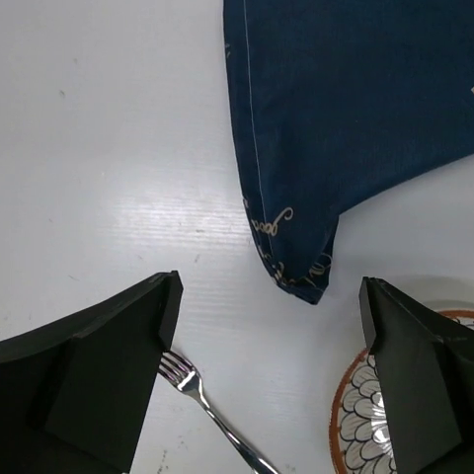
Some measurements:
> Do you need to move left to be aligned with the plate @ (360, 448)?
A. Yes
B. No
B.
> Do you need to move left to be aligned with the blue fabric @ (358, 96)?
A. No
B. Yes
A.
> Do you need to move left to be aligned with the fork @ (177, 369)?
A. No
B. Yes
B.
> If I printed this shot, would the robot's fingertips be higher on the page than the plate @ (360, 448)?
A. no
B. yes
B.
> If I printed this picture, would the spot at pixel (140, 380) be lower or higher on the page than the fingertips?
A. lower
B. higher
A.
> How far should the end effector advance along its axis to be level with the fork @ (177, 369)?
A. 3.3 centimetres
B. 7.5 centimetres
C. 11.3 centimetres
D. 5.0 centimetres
D.
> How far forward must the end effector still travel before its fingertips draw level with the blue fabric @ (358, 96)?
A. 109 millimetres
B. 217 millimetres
B.
